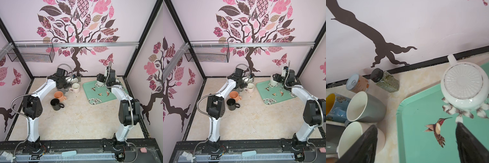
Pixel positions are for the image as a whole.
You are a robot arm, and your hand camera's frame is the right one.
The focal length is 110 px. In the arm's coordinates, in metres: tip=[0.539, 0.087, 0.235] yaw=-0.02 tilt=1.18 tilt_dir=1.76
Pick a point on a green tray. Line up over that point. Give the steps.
Green tray: pixel (419, 144)
Where the gripper would land: (456, 146)
Error right in the picture ≈ -0.093 m
Error up in the picture ≈ 0.007 m
Picture right, in the arm's axes = (cos(yaw), sin(yaw)) = (cos(-0.02), sin(-0.02)) = (1.000, -0.020)
Picture up, in the arm's axes = (-sin(yaw), cos(yaw)) = (0.020, 1.000)
Move = error right × picture right + error up × picture up = -0.093 × (1.000, -0.020) + 0.007 × (0.020, 1.000) = (-0.093, 0.009) m
Target = tip + move = (0.539, 0.087) + (-0.093, 0.009) = (0.446, 0.096) m
Distance to move = √((-0.093)² + 0.009²) = 0.093 m
Already lined up (within 0.02 m)? 0.093 ≥ 0.02, so no
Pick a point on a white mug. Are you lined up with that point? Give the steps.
White mug: pixel (464, 88)
Where the gripper would land: (456, 146)
Error right in the picture ≈ 0.049 m
Error up in the picture ≈ 0.081 m
Picture right, in the arm's axes = (cos(yaw), sin(yaw)) = (cos(-0.02), sin(-0.02)) = (1.000, -0.020)
Picture up, in the arm's axes = (-sin(yaw), cos(yaw)) = (0.020, 1.000)
Move = error right × picture right + error up × picture up = 0.049 × (1.000, -0.020) + 0.081 × (0.020, 1.000) = (0.051, 0.080) m
Target = tip + move = (0.539, 0.087) + (0.051, 0.080) = (0.590, 0.167) m
Distance to move = √(0.051² + 0.080²) = 0.095 m
Lined up (within 0.02 m)? 0.095 ≥ 0.02, so no
